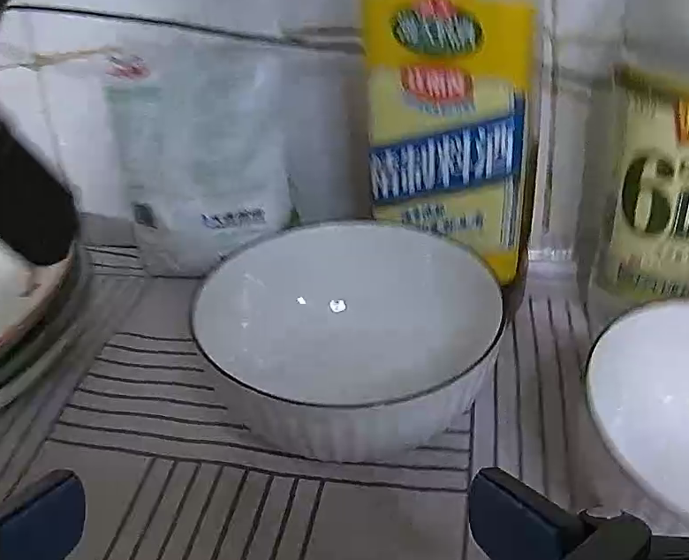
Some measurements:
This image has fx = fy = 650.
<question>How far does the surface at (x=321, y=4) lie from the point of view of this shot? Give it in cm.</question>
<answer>33.0cm</answer>
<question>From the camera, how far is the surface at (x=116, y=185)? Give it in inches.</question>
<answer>16.1in</answer>
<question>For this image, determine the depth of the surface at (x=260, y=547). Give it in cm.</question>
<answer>22.6cm</answer>
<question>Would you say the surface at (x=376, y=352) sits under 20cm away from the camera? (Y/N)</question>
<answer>N</answer>
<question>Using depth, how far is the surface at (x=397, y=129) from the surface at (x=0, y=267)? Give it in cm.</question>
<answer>24.6cm</answer>
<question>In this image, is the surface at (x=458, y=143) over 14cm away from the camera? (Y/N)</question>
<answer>Y</answer>
